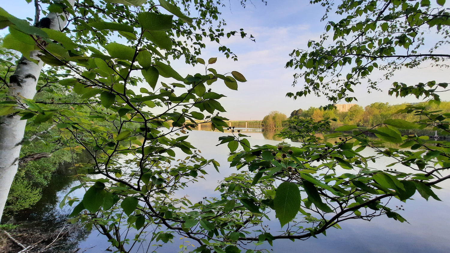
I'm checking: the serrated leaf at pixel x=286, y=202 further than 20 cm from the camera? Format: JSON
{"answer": true}
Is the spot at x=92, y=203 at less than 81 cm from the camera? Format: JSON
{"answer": true}
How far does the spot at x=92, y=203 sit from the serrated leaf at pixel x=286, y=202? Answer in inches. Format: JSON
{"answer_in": 16.0}
